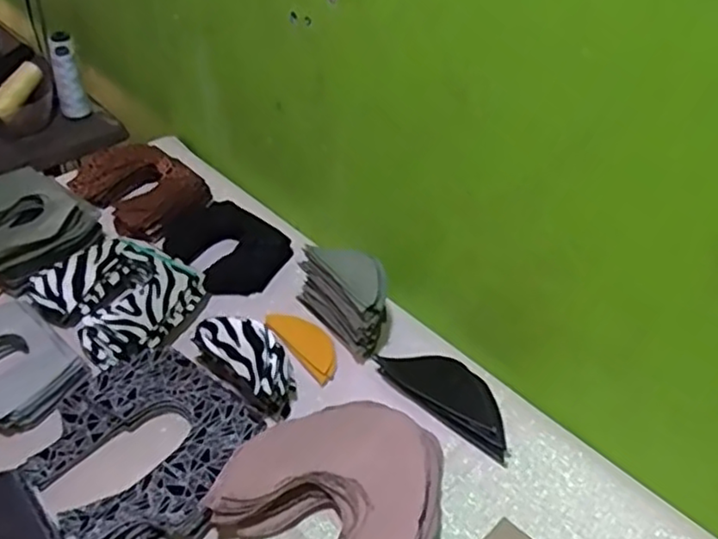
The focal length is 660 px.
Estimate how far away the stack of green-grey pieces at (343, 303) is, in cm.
76.5
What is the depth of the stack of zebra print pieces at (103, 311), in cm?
76.0
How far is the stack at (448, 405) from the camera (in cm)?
70.6
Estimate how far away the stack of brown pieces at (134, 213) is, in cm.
93.1
